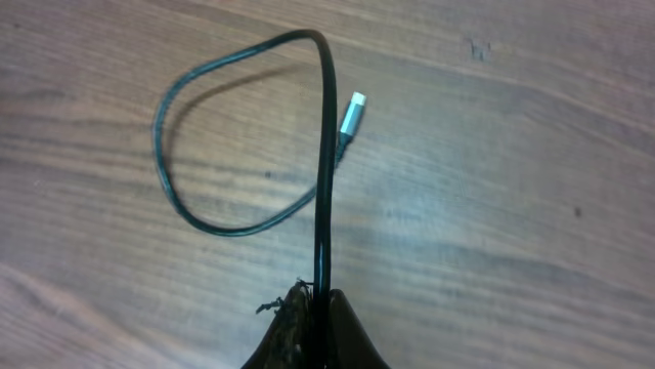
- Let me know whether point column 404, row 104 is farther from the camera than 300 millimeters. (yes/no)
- no
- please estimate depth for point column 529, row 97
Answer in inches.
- roughly 8.2 inches
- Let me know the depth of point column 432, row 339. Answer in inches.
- roughly 7.4 inches
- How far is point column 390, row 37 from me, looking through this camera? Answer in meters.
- roughly 0.221 meters
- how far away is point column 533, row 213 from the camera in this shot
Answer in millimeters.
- roughly 196 millimeters
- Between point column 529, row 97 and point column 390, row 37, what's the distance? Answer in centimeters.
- roughly 9.7 centimeters
